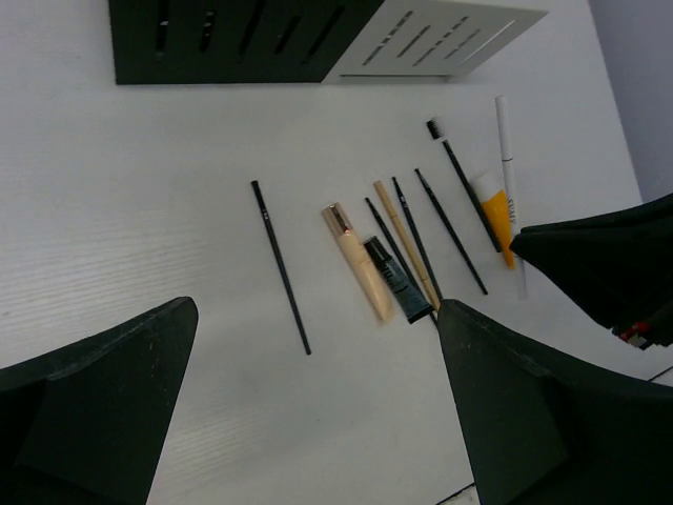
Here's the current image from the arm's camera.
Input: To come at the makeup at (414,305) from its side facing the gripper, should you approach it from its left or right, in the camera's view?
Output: Left
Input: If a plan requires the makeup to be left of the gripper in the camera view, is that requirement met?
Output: No
